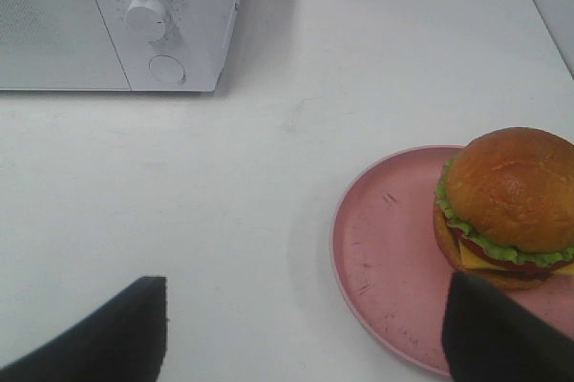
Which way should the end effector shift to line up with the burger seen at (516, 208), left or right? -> right
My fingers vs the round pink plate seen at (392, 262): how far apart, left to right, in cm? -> right 7.6
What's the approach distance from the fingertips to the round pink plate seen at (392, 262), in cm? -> 24.3
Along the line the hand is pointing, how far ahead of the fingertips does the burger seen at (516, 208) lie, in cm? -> 18.5
